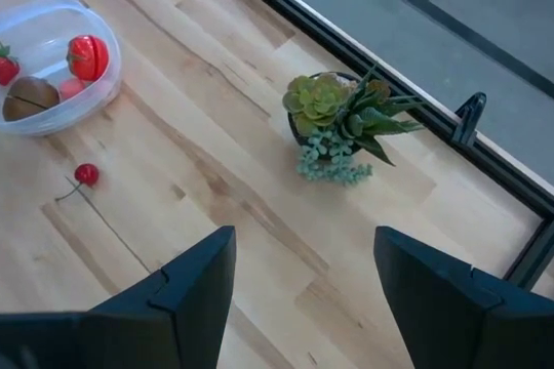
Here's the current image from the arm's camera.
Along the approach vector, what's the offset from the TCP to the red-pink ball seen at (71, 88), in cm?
31.9 centimeters
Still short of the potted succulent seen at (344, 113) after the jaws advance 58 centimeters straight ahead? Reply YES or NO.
NO
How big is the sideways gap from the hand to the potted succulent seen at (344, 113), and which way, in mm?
50 millimeters right
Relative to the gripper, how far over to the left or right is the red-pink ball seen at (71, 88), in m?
0.267 meters left
